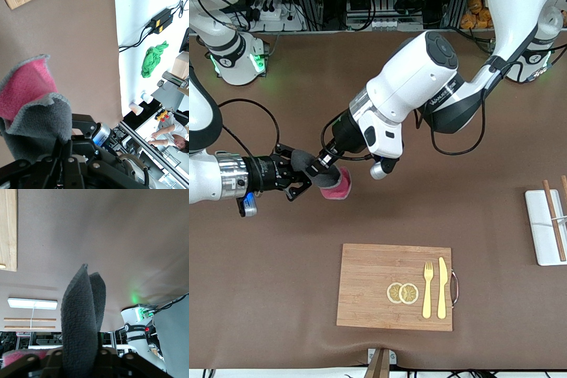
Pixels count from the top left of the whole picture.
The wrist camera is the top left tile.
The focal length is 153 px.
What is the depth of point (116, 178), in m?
0.095
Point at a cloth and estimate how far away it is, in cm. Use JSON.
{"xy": [31, 114], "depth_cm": 13.9}
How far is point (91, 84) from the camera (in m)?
0.747
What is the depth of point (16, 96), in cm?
14.3
